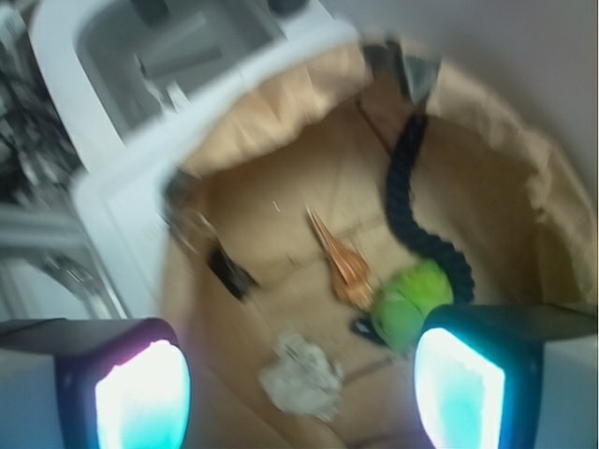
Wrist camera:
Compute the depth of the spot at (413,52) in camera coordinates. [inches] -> Its depth is about 6.0 in.
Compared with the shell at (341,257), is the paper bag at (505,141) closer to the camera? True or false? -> True.
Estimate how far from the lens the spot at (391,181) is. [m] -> It's about 0.259 m away.
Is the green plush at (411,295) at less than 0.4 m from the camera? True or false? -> True.
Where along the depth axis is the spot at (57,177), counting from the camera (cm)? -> 32.5 cm or so.
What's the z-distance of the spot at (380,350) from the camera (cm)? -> Approximately 24.8 cm.
